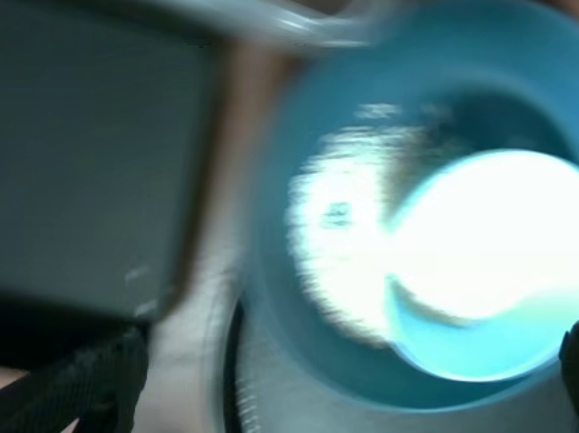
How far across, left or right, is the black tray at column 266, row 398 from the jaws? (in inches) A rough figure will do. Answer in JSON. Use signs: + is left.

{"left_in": 2}

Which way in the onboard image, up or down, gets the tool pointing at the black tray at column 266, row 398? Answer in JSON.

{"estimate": "down"}

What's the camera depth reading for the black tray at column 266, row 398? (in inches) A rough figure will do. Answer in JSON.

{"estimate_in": 10}

